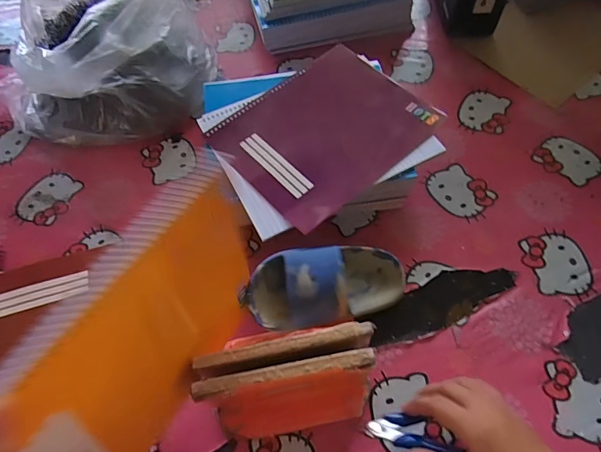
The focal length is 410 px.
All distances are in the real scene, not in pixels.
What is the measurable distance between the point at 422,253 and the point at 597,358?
20.9 cm

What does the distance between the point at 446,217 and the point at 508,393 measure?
0.213m

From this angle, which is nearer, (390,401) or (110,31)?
(390,401)

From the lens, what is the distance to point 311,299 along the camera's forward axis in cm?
41.8

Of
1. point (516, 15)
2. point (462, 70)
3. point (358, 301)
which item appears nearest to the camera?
point (358, 301)

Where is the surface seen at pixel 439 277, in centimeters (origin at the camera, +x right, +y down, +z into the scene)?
(16.6, 6.1, 49.3)

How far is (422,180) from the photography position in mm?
561

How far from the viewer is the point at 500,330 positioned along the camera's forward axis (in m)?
0.458

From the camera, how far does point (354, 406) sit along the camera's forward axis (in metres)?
0.423

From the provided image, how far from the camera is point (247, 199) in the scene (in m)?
0.479

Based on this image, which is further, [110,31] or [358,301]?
[110,31]

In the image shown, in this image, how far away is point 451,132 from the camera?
0.598 meters

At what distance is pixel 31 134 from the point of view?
2.040 feet

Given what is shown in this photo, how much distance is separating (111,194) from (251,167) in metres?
0.213

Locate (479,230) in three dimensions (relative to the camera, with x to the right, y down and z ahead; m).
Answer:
(0.226, 0.006, 0.522)

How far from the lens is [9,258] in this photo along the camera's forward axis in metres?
0.522

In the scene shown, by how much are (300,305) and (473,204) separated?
27.8 centimetres

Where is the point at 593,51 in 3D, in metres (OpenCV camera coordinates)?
(0.503, -0.299, 0.710)

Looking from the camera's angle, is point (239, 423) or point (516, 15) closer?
point (239, 423)

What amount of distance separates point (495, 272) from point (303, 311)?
0.243 m

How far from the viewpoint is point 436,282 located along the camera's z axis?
491mm

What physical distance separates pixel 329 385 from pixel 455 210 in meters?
0.276

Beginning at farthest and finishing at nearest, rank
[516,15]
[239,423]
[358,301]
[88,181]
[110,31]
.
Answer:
1. [516,15]
2. [88,181]
3. [110,31]
4. [358,301]
5. [239,423]
